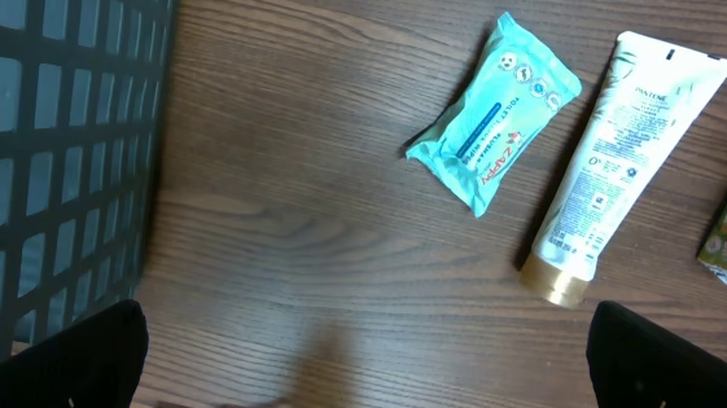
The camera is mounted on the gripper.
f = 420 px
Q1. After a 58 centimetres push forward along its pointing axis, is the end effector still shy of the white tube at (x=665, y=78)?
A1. no

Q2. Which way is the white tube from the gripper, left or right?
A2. right

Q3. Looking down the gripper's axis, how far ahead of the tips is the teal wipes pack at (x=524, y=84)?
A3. 23.2 centimetres

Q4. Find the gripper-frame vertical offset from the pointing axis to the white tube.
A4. 0.2 centimetres up

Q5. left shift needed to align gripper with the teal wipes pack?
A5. no

